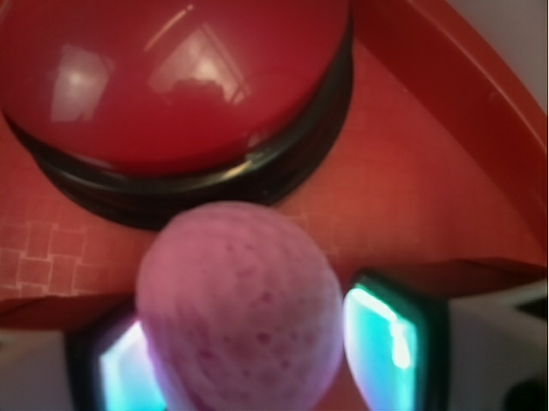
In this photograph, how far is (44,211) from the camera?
67 millimetres

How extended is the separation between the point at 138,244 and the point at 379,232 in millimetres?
60

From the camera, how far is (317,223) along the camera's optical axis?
0.07 m

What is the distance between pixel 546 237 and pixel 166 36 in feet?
0.36

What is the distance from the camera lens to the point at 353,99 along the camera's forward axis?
7.7 centimetres

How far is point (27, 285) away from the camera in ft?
0.21

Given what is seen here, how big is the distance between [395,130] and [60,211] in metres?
0.09

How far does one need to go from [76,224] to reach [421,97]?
98 mm

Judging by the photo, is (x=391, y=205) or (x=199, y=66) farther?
(x=391, y=205)

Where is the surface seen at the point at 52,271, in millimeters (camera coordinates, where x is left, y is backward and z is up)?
(50, -65, -15)

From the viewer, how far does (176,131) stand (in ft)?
0.15

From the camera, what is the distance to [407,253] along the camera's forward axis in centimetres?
7.2

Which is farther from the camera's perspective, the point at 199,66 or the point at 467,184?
the point at 467,184

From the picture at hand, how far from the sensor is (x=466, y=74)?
65mm

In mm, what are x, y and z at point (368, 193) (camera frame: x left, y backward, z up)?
(-28, -73, 4)

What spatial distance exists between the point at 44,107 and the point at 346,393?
0.282 feet

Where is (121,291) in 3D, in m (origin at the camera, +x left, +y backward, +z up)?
(0.033, -0.065, -0.019)

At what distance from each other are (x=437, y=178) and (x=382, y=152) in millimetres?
17

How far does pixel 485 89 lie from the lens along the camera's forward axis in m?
0.06

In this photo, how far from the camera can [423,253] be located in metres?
0.07
